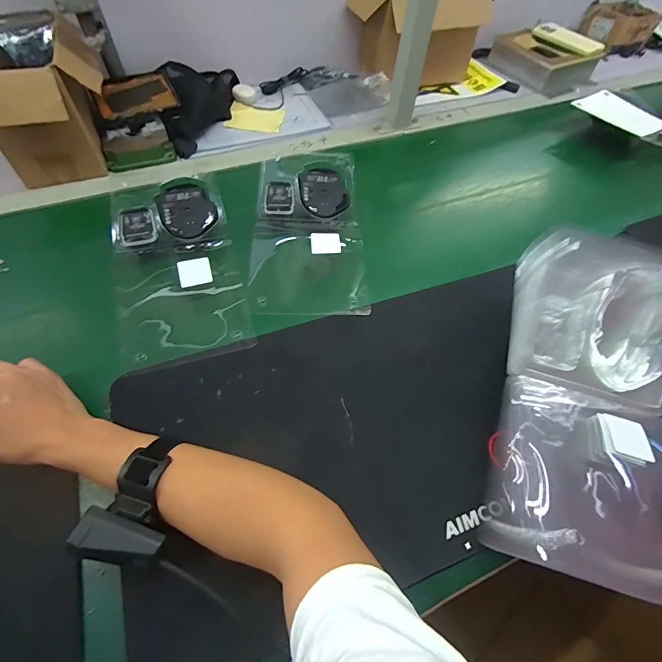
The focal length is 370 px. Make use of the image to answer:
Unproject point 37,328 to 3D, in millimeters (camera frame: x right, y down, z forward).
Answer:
(-411, -4, 516)

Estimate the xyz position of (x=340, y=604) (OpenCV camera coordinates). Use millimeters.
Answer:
(5, 160, 216)

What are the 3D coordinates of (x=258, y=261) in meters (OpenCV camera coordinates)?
(-0.100, -0.096, 0.510)

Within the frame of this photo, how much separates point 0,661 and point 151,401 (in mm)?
231

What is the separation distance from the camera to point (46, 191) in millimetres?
635

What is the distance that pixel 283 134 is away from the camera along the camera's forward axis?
734 mm

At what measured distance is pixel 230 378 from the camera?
43.0 cm

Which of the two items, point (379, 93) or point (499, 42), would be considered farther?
point (499, 42)

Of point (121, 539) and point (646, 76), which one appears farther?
point (646, 76)

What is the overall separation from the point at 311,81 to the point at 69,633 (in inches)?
37.52

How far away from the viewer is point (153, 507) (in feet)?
1.052

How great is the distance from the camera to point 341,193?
22.84 inches

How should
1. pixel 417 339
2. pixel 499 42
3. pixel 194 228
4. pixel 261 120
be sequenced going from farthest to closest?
1. pixel 499 42
2. pixel 261 120
3. pixel 194 228
4. pixel 417 339

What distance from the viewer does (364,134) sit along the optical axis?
0.739 metres

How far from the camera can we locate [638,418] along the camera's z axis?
1.212 ft

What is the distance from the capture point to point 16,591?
331 mm

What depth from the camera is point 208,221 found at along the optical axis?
0.544 meters

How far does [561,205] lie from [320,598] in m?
0.762

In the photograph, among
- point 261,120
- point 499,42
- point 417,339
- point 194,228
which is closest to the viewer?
point 417,339

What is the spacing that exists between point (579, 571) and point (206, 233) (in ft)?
1.921

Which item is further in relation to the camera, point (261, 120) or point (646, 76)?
point (646, 76)

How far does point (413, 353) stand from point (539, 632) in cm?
86.0

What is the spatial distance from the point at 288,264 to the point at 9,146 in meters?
0.479
